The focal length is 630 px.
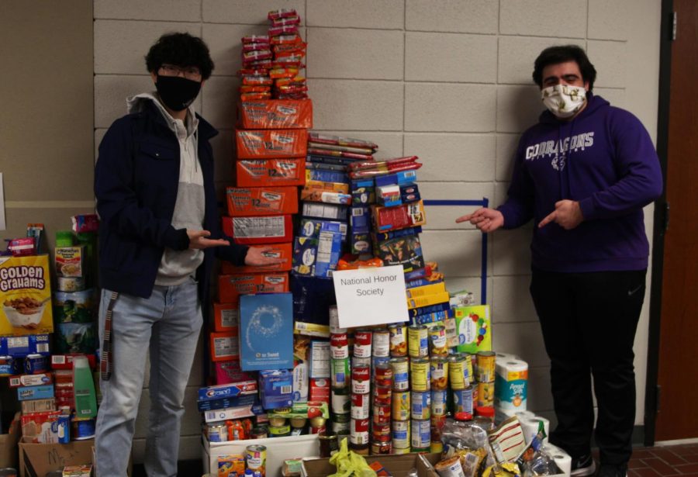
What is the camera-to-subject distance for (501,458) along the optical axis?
101 inches

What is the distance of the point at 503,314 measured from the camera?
10.4ft

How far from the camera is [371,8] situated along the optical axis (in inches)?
115

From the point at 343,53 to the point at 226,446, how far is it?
1802 mm

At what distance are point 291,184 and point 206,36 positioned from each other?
784 mm

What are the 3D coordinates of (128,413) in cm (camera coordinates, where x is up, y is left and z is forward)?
(-63, 80, 228)

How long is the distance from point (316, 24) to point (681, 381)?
2.59 metres

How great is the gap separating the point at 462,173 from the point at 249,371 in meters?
1.37

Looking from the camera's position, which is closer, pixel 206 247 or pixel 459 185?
pixel 206 247

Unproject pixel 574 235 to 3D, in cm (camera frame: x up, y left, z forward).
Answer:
(1, -97, 271)

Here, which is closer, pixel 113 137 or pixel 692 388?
pixel 113 137

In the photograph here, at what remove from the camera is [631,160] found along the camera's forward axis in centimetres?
258

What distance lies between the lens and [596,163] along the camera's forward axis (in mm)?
2658

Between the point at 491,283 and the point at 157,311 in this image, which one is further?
the point at 491,283

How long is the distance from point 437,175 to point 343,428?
4.10 ft

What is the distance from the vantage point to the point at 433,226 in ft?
10.0

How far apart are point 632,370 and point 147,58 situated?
2.38m

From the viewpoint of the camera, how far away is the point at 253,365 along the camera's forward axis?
8.72 feet

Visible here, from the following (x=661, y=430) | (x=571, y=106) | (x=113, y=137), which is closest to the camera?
(x=113, y=137)

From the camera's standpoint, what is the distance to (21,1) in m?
2.70

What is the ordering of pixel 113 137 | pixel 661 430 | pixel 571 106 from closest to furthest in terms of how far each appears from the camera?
1. pixel 113 137
2. pixel 571 106
3. pixel 661 430

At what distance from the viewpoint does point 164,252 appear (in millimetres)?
2289

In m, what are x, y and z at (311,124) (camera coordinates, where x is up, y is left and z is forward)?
(0.49, 0.16, 2.71)
